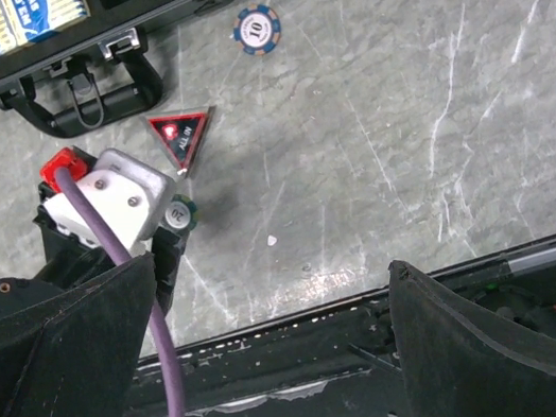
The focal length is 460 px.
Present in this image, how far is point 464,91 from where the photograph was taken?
1.166 feet

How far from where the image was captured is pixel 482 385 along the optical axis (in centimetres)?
7.5

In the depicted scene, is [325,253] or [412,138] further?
[325,253]

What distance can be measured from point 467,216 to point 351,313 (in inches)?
5.22

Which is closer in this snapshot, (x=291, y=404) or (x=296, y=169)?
(x=296, y=169)

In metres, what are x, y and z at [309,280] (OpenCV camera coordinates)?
(0.029, 0.066, 0.423)

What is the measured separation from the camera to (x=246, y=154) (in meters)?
0.41

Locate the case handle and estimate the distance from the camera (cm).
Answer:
(87, 101), 43.1 cm

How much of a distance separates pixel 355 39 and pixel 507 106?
12.9 cm

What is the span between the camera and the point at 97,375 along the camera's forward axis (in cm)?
10.7

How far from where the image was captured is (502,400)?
0.07 m

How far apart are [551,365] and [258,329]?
402 mm

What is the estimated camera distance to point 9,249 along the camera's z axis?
1.667ft

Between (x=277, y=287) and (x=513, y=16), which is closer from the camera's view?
(x=513, y=16)

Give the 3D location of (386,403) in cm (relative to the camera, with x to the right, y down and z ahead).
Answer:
(10.1, 18.2, 42.5)

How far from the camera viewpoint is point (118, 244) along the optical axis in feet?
0.79

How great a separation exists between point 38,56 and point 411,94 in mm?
308

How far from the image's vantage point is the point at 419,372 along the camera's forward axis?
0.11m
